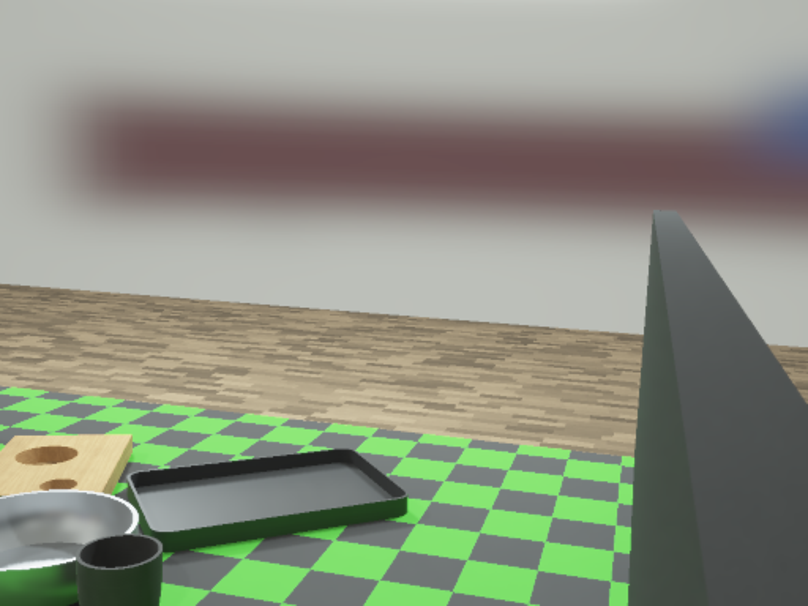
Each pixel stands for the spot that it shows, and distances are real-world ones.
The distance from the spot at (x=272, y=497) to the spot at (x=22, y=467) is 7.8 inches.
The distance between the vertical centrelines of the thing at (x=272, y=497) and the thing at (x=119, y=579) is 7.8 inches.
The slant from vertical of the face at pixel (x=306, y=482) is 90 deg.
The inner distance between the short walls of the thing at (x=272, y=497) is 7.4 inches.
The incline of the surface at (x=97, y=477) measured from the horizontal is 1 deg.
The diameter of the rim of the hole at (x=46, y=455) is 1.9 inches.
